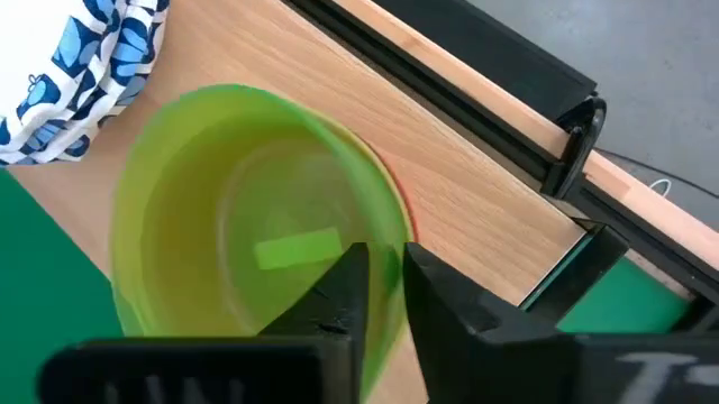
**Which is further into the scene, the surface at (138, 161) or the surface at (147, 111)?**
The surface at (147, 111).

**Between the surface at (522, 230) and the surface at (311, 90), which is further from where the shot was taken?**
The surface at (311, 90).

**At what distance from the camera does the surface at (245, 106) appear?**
12.6 centimeters.

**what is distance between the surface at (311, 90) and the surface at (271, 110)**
9.6 centimeters.

